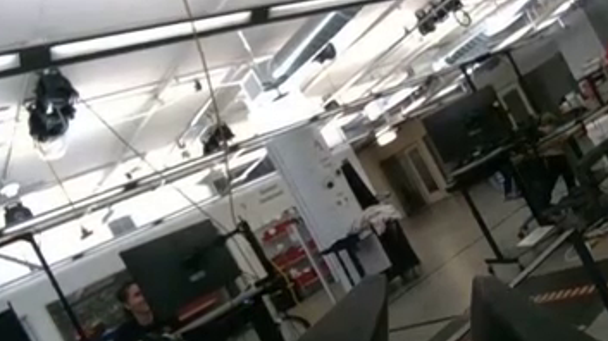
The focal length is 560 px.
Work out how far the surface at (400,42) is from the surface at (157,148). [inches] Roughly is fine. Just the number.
92
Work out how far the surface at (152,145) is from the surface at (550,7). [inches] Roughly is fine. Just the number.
149
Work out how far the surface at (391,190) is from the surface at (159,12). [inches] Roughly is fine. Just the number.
109
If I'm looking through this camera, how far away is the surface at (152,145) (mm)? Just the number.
5098
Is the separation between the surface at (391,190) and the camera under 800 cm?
Yes.
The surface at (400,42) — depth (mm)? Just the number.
4896
